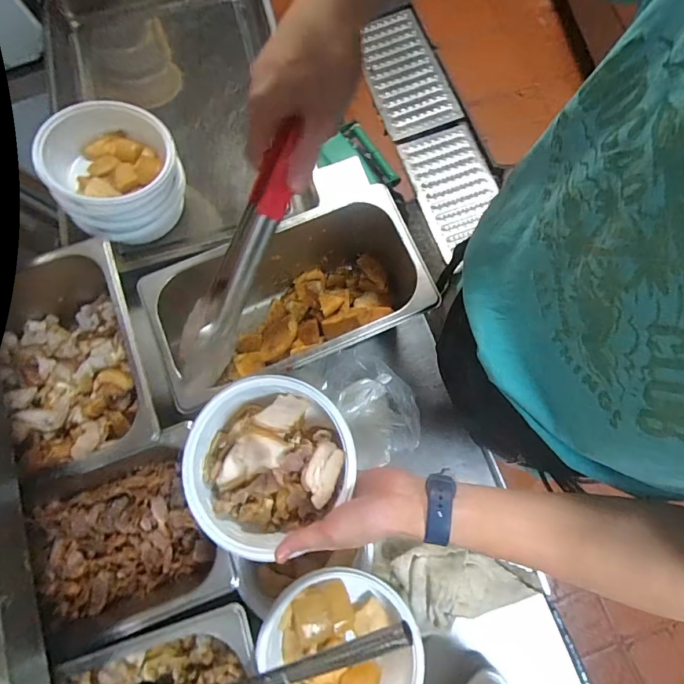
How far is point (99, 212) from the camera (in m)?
0.575
